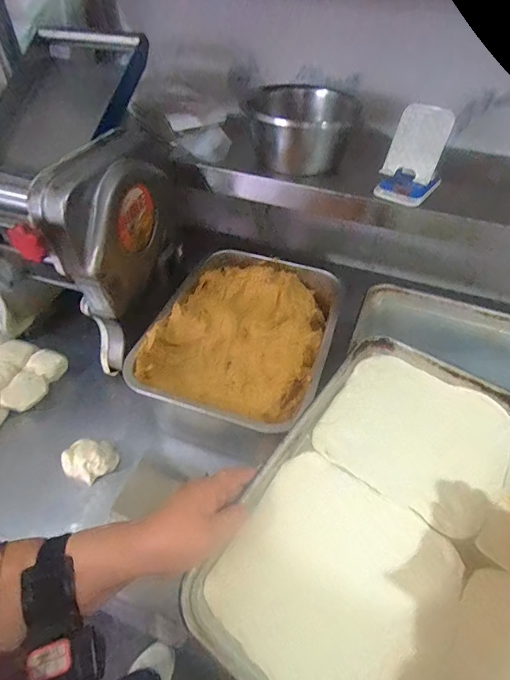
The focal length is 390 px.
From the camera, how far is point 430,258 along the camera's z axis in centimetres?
91.0

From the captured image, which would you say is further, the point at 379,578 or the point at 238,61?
the point at 238,61

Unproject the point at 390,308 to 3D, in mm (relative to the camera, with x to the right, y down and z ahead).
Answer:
(225, -53, 652)

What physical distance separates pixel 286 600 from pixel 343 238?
0.802 m

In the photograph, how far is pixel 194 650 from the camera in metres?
1.033

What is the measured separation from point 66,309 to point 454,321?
0.712 m

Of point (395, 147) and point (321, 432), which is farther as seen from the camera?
point (395, 147)

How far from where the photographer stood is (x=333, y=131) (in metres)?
0.587

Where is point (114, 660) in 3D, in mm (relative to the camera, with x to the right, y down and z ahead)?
(-360, 818, 999)

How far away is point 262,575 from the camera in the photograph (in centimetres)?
36.1

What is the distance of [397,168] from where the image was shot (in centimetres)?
57.7

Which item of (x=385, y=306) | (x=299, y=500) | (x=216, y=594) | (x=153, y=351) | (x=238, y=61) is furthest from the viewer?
(x=238, y=61)

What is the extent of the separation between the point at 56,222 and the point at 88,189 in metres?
0.057

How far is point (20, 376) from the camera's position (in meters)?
0.648

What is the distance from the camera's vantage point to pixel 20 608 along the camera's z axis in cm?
29.3

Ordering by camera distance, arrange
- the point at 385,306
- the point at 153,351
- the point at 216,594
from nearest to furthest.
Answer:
1. the point at 216,594
2. the point at 153,351
3. the point at 385,306

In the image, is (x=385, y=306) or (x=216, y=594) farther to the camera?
(x=385, y=306)

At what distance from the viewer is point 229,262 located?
73.3 cm

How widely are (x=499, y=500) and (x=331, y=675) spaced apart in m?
0.240

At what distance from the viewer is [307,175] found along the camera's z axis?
643 mm

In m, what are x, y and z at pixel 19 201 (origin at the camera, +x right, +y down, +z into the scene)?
(-0.305, -0.179, 0.506)

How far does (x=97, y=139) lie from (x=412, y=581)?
0.650m

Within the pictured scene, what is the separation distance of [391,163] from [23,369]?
2.224 ft
